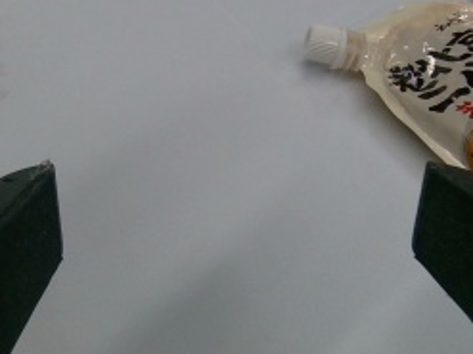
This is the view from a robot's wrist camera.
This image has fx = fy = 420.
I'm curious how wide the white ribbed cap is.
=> 0.7 in.
